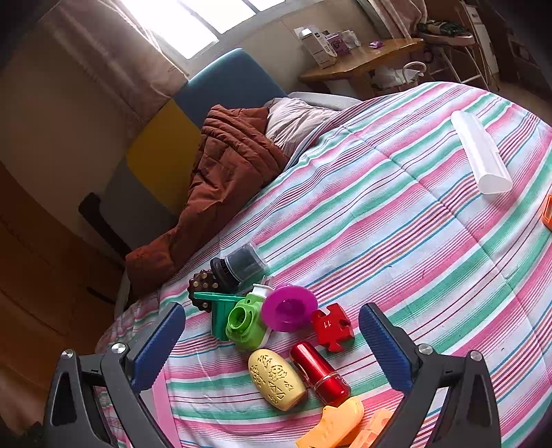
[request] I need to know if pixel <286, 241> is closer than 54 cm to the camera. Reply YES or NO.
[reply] YES
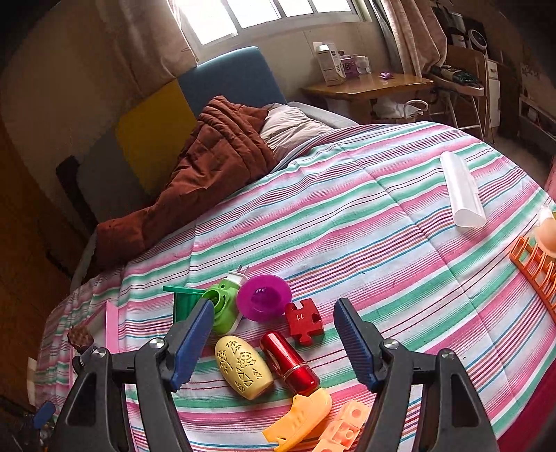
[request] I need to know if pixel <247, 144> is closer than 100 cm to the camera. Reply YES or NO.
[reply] YES
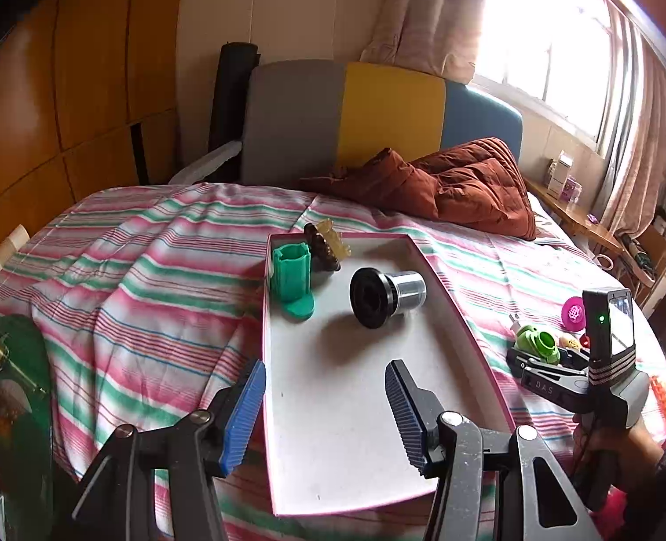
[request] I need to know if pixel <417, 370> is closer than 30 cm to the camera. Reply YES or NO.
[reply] YES
